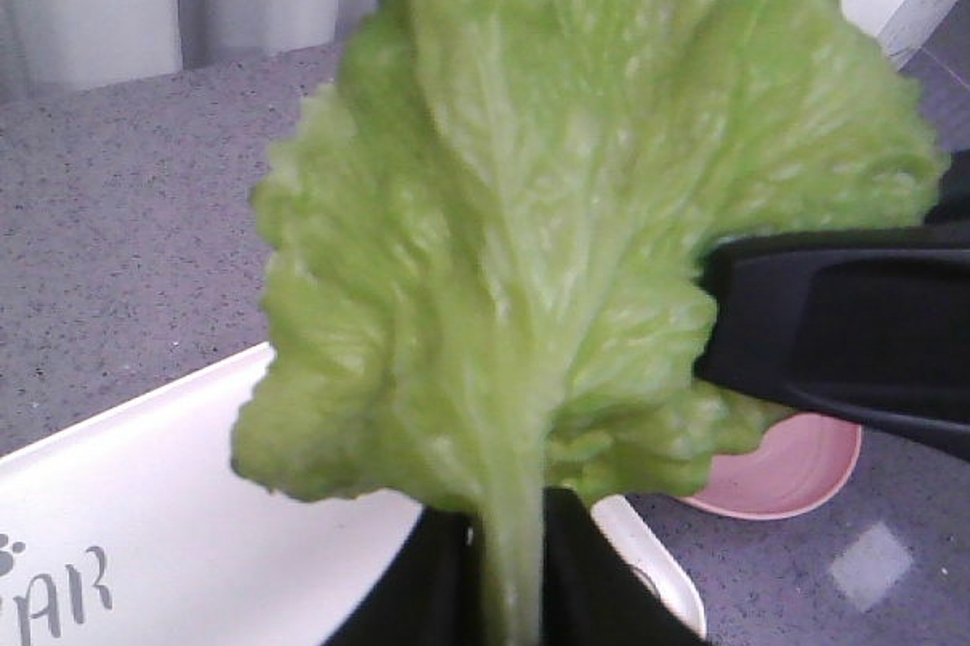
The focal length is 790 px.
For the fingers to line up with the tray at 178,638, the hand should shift 0.13 m left.
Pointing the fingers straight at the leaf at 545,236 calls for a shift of 0.01 m right and 0.05 m up.
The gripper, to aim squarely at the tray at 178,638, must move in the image down.
